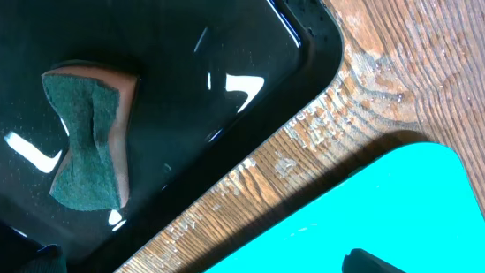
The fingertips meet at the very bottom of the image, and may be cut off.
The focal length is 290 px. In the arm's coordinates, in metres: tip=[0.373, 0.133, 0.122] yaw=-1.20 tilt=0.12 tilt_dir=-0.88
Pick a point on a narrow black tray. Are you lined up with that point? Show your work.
Narrow black tray: pixel (213, 53)
Where the gripper would land: (185, 136)
Gap right in the picture ≈ 0.019 m
Gap up in the picture ≈ 0.057 m
Picture right, in the arm's axes = (cos(yaw), sin(yaw)) = (cos(-1.20), sin(-1.20)) = (0.362, -0.932)
Picture up, in the arm's axes = (-sin(yaw), cos(yaw)) = (0.932, 0.362)
Move = gap right × picture right + gap up × picture up = 0.019 × (0.362, -0.932) + 0.057 × (0.932, 0.362) = (0.060, 0.003) m
New position = tip + move = (0.373, 0.133) + (0.060, 0.003) = (0.433, 0.136) m
Distance to move = √(0.060² + 0.003²) = 0.060 m
Lined up (within 0.02 m)? 0.060 ≥ 0.02, so no
